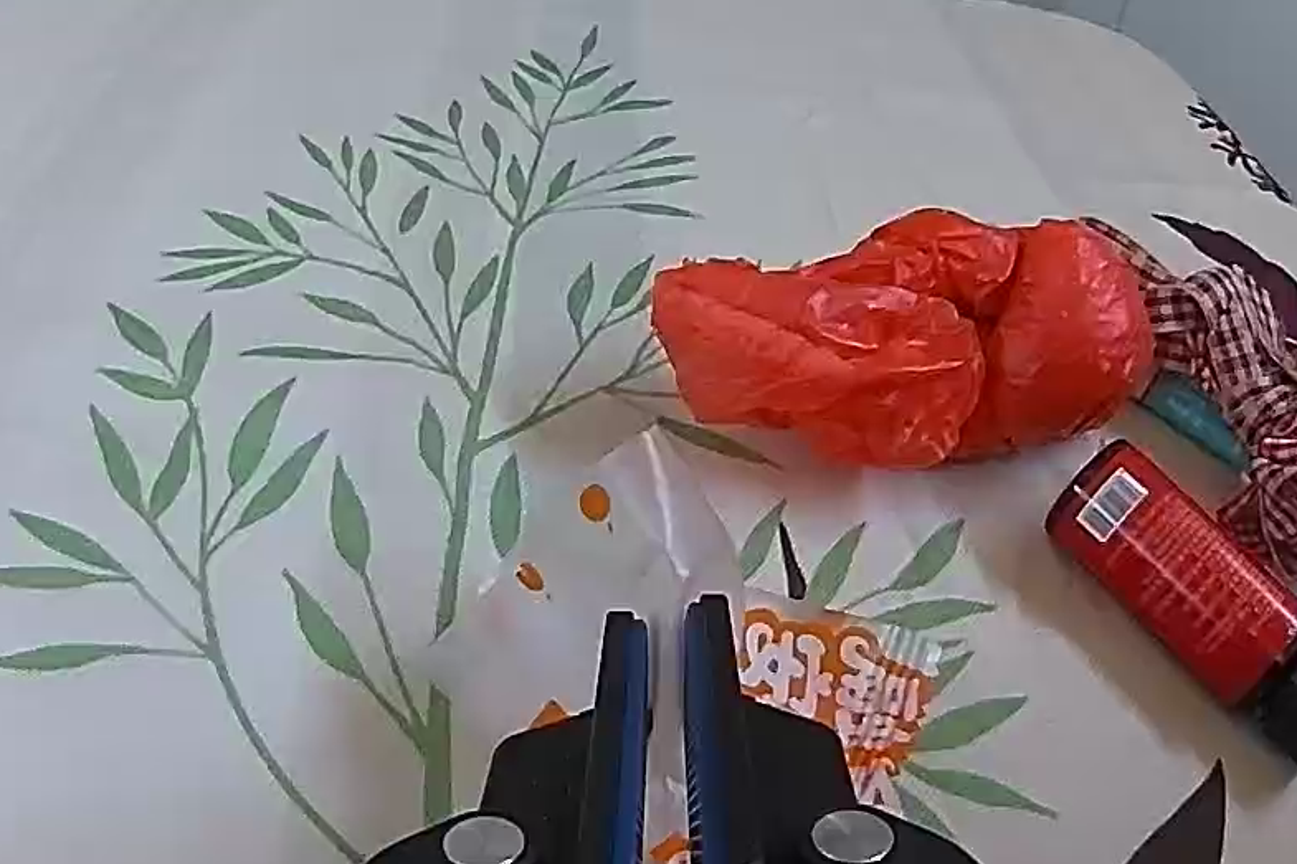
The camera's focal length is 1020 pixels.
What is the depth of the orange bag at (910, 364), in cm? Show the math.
Real size ≈ 4.4 cm
Edges: (880, 229), (933, 464)
Apparent size = √((933 - 880)² + (464 - 229)²) = 241 px
Distance from the camera = focal length · real size / apparent size = 1020 · 4.4 / 241 = 18.6 cm
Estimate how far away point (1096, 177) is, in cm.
29.3
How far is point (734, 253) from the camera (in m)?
0.242
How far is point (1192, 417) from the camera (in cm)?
20.8
